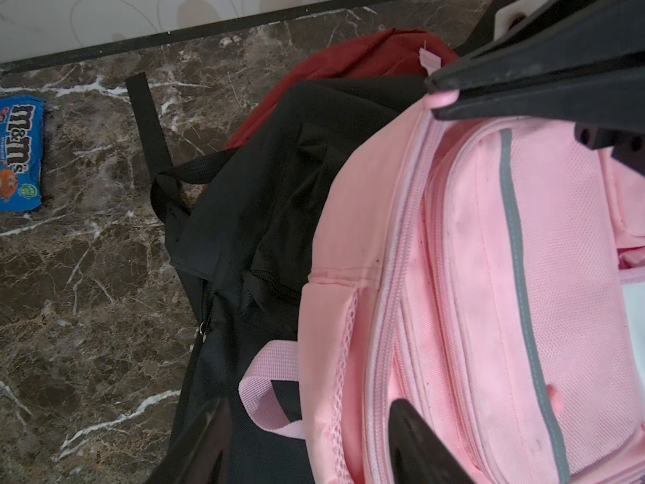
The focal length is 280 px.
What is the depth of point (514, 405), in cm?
16.1
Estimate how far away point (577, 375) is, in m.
0.176
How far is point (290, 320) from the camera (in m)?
0.242
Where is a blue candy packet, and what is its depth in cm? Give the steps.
Pixel: (18, 152)
Edges: (15, 211), (18, 95)
Size in the image = √((18 - 15)² + (211 - 95)²) = 116 px
Actual size ≈ 13.3 cm
Distance from the camera = focal length × actual size / size in the image = 280 × 13.3 / 116 = 32.1 cm
